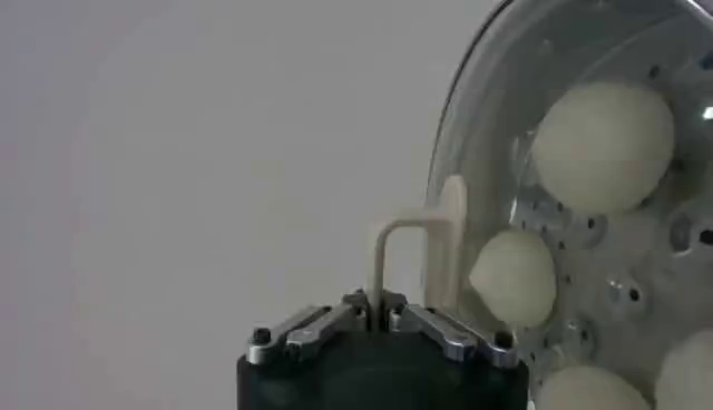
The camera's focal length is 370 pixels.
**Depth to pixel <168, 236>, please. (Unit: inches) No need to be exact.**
Pixel <168, 236> sits 20 inches from the camera.

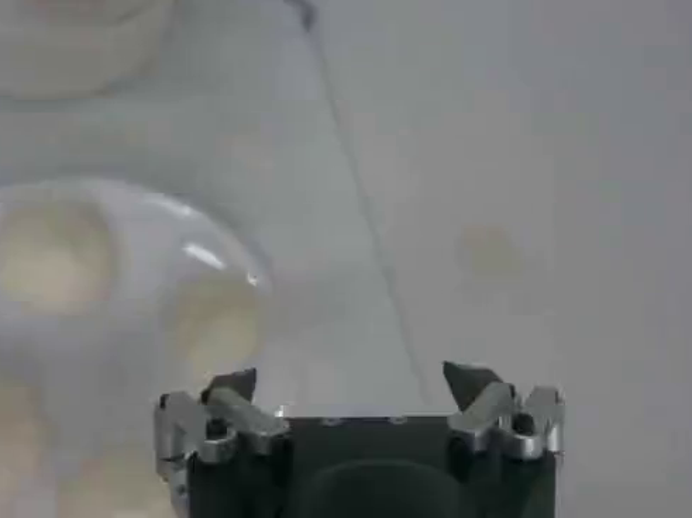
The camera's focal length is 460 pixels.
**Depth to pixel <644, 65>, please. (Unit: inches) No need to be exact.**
Pixel <644, 65> sits 13 inches from the camera.

